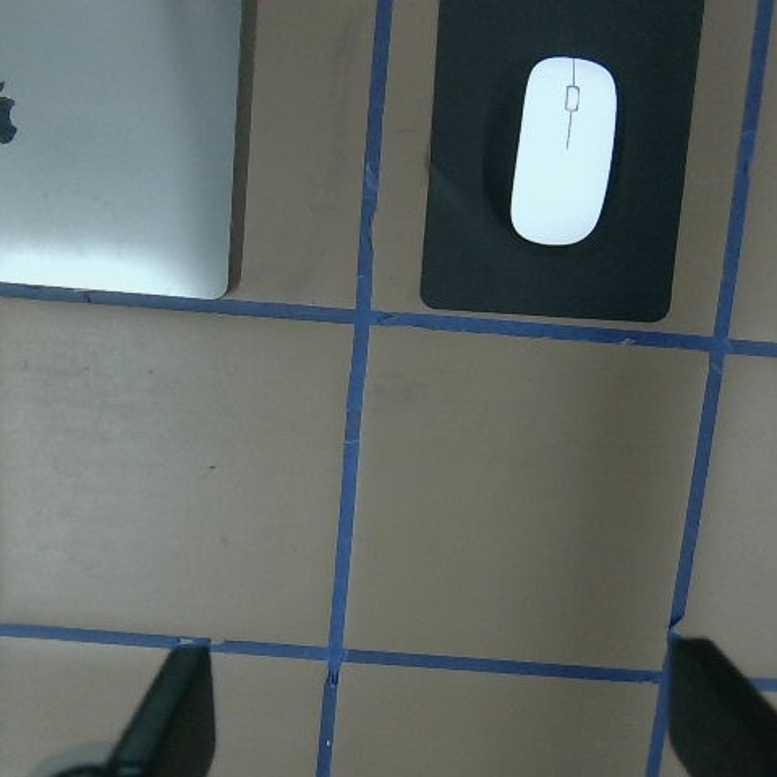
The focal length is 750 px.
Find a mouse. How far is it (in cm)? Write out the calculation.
Pixel: (568, 112)
Opposite edges: (552, 244), (577, 56)
Size in the image = sqrt((577 - 552)^2 + (244 - 56)^2) = 190 px
True size ≈ 11.4 cm
Depth = focal length * true size / size in the image = 750 * 11.4 / 190 = 45.0 cm
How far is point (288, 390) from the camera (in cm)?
50.7
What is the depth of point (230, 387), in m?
0.506
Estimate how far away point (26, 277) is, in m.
0.488
